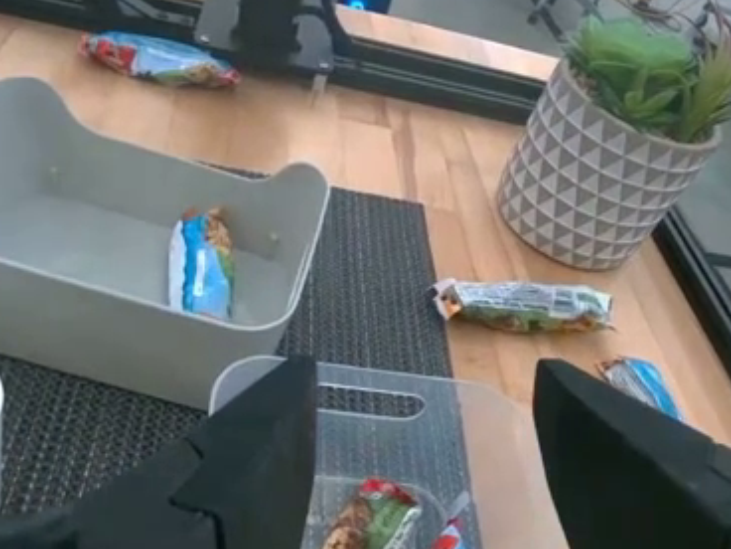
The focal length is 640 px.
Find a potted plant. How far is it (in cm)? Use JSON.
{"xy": [634, 106], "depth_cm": 44.1}
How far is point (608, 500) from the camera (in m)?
0.080
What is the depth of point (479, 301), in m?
0.427
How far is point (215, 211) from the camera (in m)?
0.401
